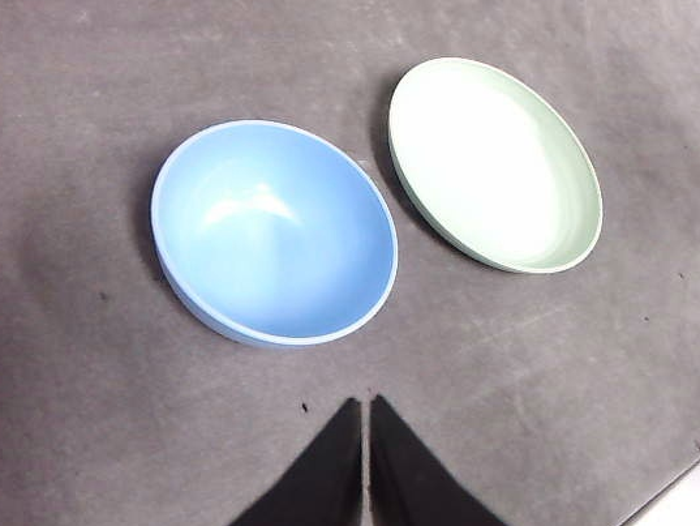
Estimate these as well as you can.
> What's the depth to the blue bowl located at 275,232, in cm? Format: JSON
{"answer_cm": 37.0}
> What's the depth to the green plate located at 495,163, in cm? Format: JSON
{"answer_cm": 49.9}
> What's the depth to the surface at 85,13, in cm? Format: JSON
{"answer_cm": 39.8}
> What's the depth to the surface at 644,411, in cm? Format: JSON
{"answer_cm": 44.3}
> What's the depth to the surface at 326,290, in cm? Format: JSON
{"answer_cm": 35.6}
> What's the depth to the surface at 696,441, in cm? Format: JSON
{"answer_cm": 45.2}
